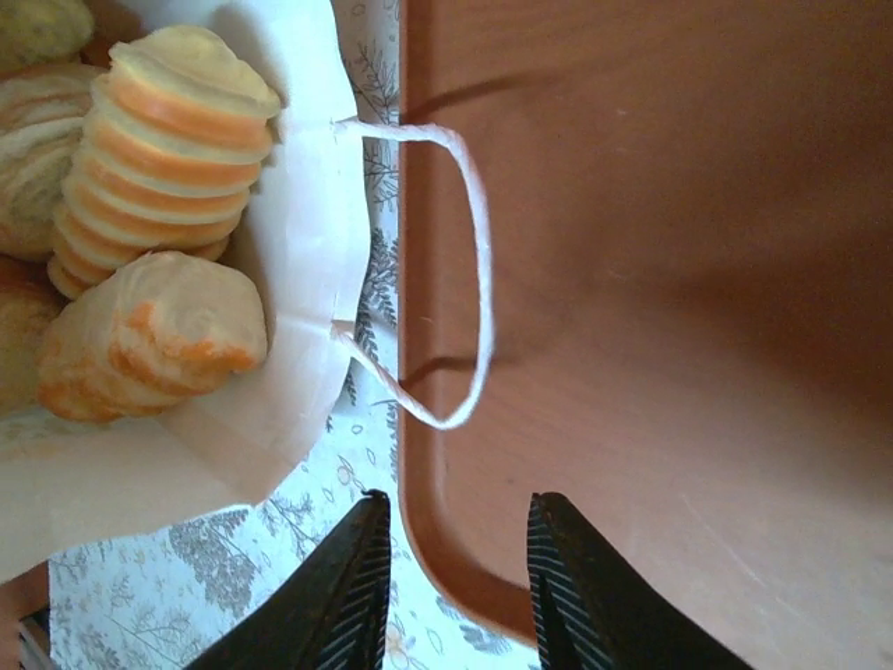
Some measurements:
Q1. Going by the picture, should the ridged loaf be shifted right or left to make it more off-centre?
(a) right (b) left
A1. b

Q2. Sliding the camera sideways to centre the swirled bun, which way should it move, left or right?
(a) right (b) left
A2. b

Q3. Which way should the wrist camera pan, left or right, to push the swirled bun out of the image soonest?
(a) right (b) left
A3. a

